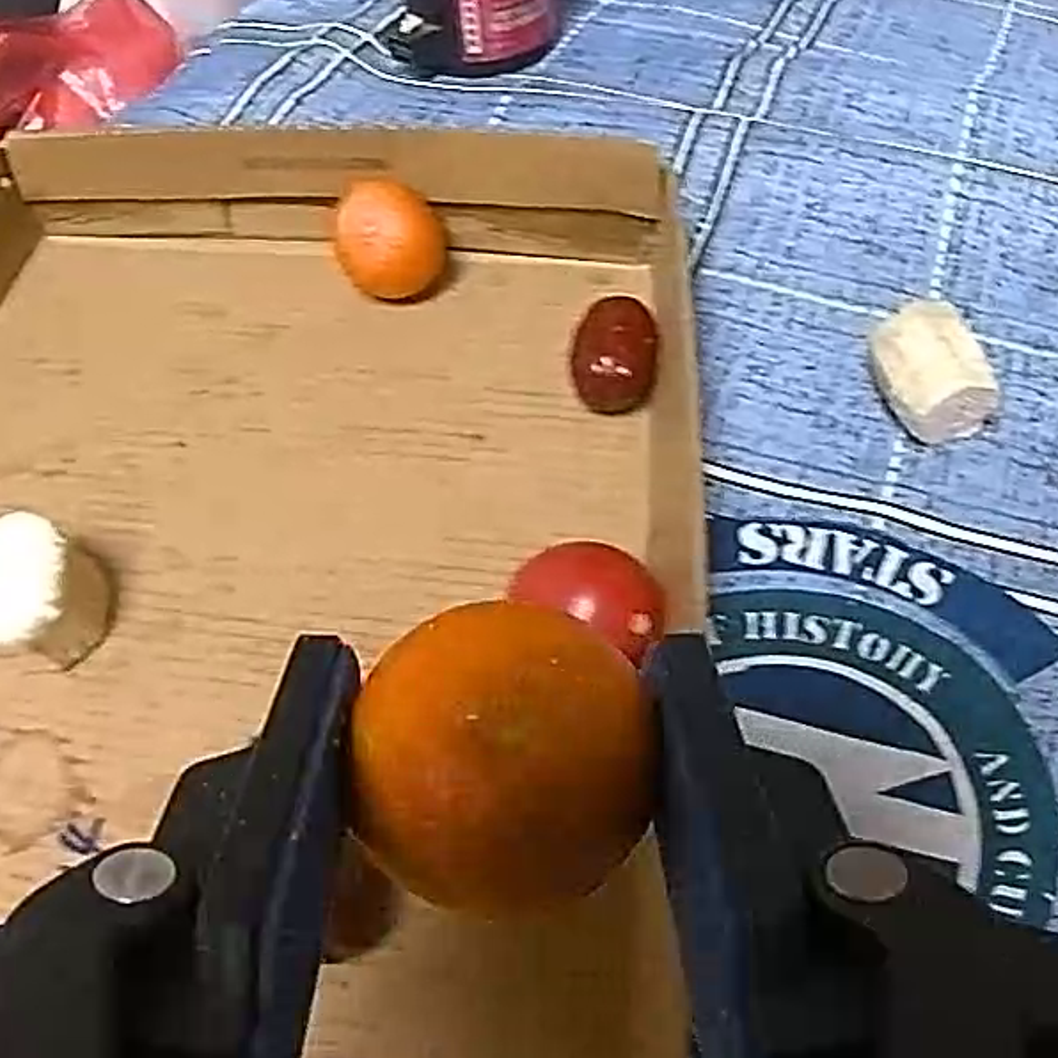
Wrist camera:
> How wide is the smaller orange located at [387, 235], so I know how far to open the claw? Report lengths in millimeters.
roughly 30 mm
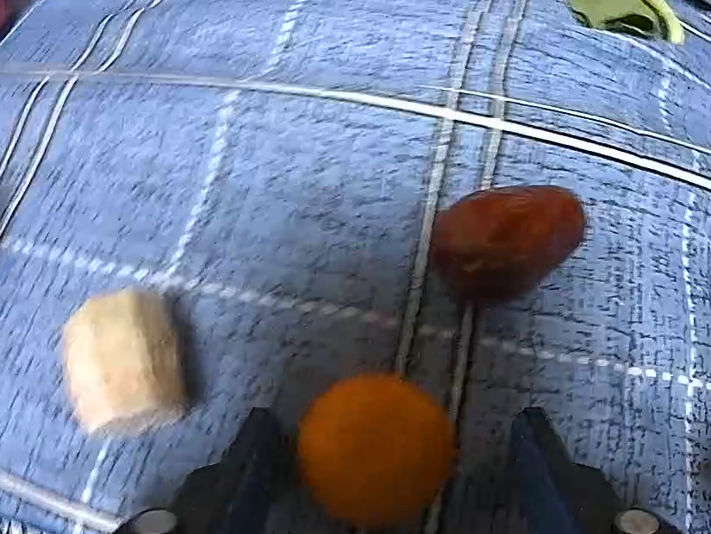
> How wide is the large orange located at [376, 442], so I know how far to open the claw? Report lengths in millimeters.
roughly 32 mm
